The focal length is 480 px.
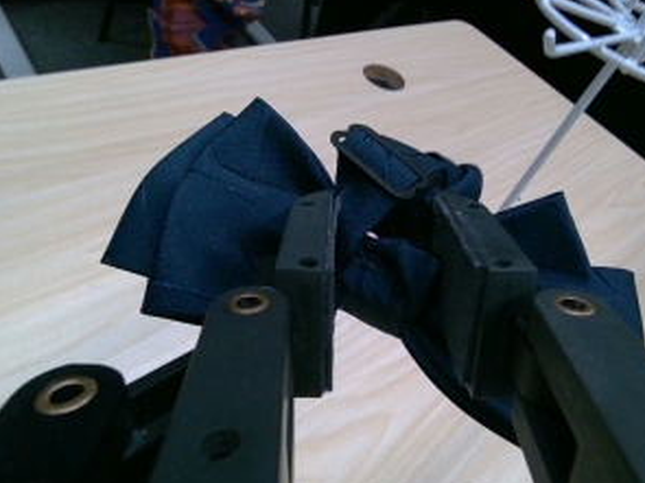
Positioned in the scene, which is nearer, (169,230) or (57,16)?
(169,230)

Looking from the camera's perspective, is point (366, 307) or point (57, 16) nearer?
point (366, 307)

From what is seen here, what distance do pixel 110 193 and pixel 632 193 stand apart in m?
0.527

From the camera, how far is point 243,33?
1684 mm

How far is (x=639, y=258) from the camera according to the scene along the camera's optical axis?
441mm

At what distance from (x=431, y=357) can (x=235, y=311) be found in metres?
0.049

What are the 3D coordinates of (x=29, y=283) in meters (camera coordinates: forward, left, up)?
(0.280, 0.166, -0.024)

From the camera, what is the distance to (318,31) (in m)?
1.703

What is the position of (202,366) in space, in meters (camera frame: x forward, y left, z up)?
(0.063, 0.016, -0.016)

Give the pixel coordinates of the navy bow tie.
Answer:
(219, 206)

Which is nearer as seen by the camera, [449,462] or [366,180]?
[366,180]

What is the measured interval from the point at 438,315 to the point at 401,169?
0.132ft

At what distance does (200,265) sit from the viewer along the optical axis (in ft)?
0.371

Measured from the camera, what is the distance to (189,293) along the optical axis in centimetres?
11.1

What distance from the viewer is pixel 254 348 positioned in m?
0.066

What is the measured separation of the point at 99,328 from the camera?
273 millimetres

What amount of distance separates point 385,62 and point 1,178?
1.310ft

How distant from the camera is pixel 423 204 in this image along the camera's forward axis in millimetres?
117
